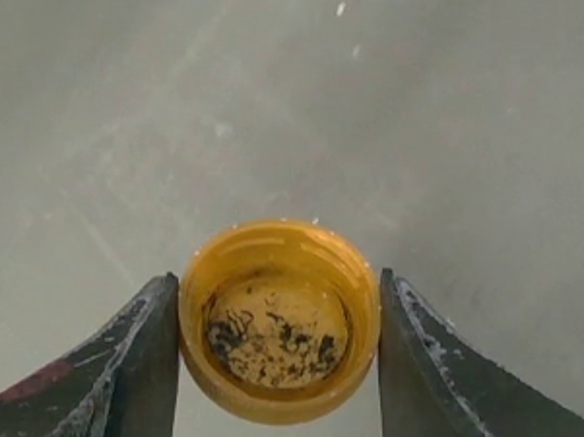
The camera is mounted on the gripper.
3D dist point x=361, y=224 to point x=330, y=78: 5 cm
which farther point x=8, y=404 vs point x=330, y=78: point x=330, y=78
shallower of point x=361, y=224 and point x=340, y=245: point x=340, y=245
